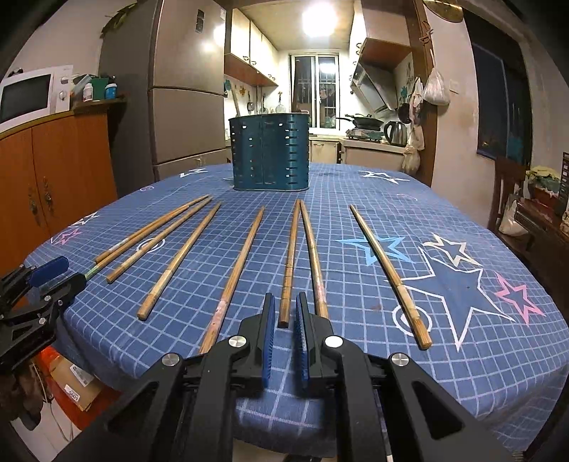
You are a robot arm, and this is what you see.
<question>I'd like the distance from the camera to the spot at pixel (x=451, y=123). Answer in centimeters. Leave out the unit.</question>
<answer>91.1</answer>
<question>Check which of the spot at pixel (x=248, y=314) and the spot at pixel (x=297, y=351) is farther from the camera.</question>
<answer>spot at pixel (x=248, y=314)</answer>
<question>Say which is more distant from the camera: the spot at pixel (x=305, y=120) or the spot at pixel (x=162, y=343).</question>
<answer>spot at pixel (x=305, y=120)</answer>
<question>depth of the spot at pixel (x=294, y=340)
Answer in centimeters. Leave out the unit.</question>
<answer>11.0</answer>
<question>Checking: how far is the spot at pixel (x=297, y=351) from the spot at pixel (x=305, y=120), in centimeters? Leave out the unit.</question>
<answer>35.5</answer>
